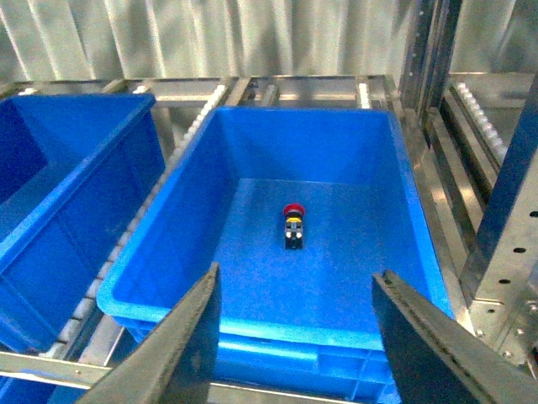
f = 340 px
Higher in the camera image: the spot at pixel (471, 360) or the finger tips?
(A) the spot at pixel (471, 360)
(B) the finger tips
B
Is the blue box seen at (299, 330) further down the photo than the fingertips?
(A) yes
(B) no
A
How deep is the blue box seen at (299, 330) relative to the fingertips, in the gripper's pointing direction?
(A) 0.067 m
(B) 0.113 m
B
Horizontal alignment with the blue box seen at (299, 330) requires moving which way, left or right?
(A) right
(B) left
A
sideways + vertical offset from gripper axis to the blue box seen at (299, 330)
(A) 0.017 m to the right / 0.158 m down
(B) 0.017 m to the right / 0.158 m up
A
